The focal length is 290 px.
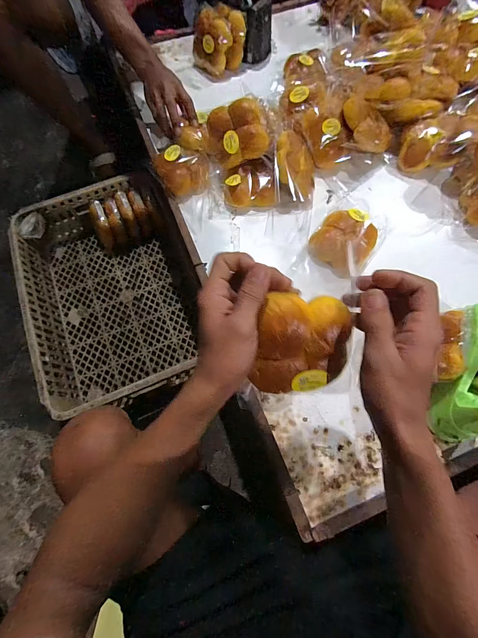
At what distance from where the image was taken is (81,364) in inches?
29.97

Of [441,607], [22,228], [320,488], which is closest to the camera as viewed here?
[441,607]

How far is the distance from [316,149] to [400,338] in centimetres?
51.2

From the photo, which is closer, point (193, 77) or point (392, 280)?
point (392, 280)

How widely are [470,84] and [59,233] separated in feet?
3.54

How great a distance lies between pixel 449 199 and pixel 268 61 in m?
0.58

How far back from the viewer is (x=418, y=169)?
615mm

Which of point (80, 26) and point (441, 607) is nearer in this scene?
point (441, 607)

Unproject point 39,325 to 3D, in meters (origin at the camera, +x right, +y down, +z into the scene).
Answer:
(-0.482, 0.017, 0.692)

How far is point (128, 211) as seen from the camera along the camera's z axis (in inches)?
32.19

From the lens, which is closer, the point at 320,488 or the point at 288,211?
the point at 320,488

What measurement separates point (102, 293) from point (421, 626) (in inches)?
34.45

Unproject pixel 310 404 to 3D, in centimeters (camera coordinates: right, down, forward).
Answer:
(11.7, 14.0, 46.9)

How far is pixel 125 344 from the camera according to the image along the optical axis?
0.79 meters

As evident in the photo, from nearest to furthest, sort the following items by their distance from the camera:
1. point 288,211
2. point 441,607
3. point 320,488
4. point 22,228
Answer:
1. point 441,607
2. point 320,488
3. point 288,211
4. point 22,228

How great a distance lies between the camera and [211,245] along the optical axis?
1.864 feet

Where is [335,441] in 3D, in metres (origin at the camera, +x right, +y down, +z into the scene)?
(0.153, 0.194, 0.453)

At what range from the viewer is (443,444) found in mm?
448

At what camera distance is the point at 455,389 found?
406mm

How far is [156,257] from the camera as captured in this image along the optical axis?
874mm

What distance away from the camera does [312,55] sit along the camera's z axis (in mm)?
720

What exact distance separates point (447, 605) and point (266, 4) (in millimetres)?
1064

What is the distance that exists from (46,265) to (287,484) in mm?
839
